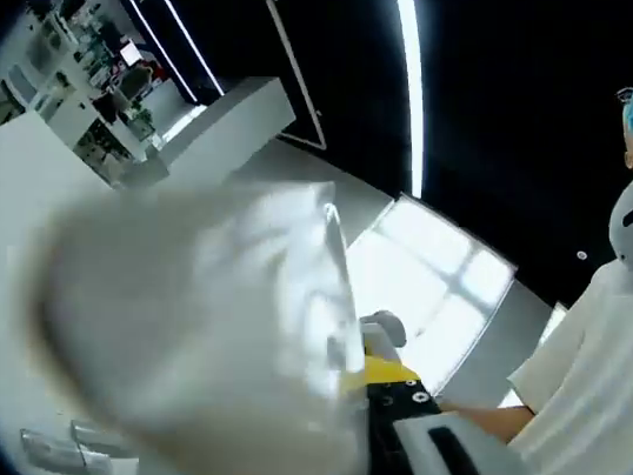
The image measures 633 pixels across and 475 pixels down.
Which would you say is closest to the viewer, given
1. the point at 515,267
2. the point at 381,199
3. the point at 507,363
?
the point at 507,363

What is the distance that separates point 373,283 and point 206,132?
8.265 ft

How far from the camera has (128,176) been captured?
168.4cm

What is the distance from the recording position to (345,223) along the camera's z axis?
2.936 meters

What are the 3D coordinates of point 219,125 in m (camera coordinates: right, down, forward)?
(-1.137, -1.303, 2.523)

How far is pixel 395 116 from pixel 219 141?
1.996 meters

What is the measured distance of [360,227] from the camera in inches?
113.16

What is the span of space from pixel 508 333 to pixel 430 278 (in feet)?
3.615

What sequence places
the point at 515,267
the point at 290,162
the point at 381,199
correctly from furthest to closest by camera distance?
the point at 290,162 > the point at 381,199 > the point at 515,267

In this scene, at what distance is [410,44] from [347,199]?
210.7 cm

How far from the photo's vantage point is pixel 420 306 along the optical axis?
90.28 inches

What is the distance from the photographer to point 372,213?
2.926 metres

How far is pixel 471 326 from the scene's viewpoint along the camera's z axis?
6.709 feet

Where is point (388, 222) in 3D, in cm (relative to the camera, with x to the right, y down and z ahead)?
(84.8, -17.7, 283.5)

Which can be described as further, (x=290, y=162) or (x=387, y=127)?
(x=290, y=162)

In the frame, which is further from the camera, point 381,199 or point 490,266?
point 381,199

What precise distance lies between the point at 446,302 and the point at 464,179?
50.11 inches

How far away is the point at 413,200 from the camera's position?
2.856 m

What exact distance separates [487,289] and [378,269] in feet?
4.133

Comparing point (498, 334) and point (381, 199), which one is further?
point (381, 199)

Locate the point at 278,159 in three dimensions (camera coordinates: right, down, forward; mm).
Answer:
(-608, -1228, 3746)

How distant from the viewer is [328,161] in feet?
11.548

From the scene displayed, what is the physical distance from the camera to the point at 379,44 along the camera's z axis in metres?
1.676
